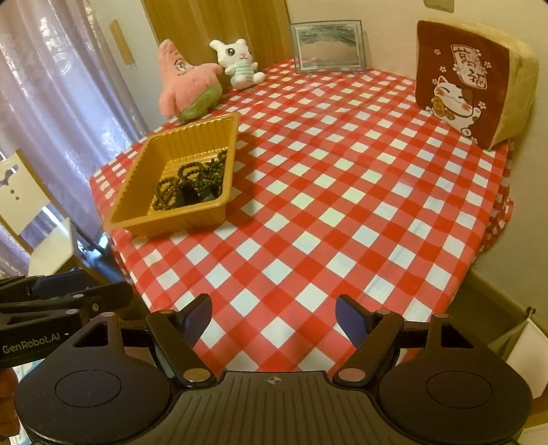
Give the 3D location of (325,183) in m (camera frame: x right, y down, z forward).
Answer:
(0.082, -0.062, 0.415)

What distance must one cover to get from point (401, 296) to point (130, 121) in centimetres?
163.2

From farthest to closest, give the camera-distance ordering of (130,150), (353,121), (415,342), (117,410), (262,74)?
(262,74) → (130,150) → (353,121) → (415,342) → (117,410)

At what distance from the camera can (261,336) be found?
0.896 ft

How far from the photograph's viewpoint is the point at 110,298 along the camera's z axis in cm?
15.1

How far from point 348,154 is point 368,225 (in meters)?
0.166

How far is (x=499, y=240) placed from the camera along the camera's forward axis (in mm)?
694

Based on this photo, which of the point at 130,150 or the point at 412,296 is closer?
the point at 412,296

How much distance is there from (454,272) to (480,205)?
14.3 centimetres

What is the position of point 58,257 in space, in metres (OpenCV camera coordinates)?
(-1.097, 0.163, 1.002)

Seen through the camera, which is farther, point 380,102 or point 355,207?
point 380,102

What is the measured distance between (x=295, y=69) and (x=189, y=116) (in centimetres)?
37.2

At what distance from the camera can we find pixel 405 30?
1.767 ft

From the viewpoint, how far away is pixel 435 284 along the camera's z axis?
0.266 m

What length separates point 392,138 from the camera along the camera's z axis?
18.13 inches

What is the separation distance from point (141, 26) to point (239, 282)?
32.07 inches

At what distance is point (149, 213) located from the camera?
45.5 cm

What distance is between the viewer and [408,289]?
0.272m

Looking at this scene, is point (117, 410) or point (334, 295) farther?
point (334, 295)

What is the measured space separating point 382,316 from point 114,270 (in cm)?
172.4

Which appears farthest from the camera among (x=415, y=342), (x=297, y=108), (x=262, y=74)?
(x=262, y=74)

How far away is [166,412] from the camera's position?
0.042 metres

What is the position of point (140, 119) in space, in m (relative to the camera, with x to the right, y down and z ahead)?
(-0.785, -0.620, 1.335)
